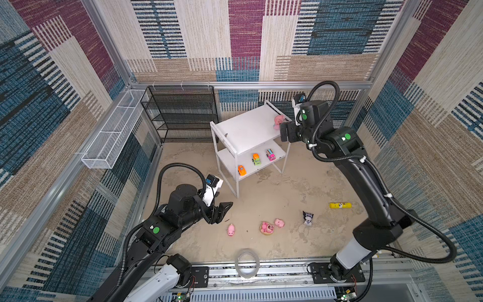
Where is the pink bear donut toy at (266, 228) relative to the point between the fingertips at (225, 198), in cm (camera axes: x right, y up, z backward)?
16.9, -16.5, -14.9
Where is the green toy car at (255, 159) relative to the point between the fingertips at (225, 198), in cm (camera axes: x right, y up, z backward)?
12.4, 13.9, -19.6
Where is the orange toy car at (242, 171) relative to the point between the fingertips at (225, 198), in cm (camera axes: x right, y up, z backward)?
6.1, 8.7, -15.7
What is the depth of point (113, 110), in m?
0.81
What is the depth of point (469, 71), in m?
0.55
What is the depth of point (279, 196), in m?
0.98
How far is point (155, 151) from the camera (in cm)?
123.6
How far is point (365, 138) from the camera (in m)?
1.03
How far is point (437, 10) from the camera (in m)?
0.65
